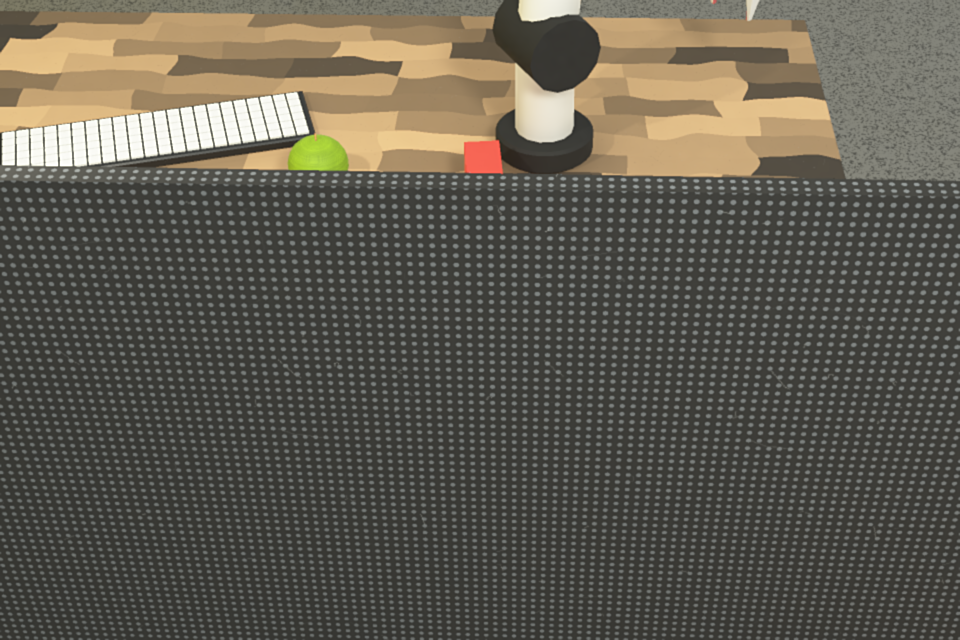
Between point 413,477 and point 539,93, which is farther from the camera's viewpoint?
point 539,93

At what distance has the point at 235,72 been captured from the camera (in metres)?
2.184

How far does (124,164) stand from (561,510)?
0.994 metres

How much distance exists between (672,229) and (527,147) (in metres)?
0.923

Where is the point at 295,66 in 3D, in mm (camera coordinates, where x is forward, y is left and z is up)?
(2195, 280, 384)

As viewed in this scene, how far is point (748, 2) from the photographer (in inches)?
77.40

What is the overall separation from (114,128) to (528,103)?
58.8 centimetres

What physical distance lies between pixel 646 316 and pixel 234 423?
1.151ft

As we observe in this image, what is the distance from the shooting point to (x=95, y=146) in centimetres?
199.7

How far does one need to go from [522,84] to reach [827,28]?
2.356 m

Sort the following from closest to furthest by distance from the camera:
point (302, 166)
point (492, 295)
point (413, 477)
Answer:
1. point (492, 295)
2. point (413, 477)
3. point (302, 166)

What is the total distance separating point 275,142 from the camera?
2006mm

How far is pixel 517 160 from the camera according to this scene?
1.954m

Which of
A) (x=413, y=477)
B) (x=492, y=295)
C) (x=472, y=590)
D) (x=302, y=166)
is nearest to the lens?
(x=492, y=295)

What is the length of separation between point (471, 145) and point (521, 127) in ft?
0.296

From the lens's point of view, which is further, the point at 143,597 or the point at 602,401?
the point at 143,597

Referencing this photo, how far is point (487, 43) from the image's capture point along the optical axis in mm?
2242

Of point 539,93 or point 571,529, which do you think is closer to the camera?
point 571,529

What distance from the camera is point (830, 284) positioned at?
1065mm

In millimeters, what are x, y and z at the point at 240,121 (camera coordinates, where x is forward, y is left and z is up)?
(2042, 338, 280)

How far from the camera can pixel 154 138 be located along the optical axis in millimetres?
2011

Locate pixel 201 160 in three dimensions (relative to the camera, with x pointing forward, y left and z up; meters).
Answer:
(1.996, 0.384, 0.220)

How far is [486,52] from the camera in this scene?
2.220 meters
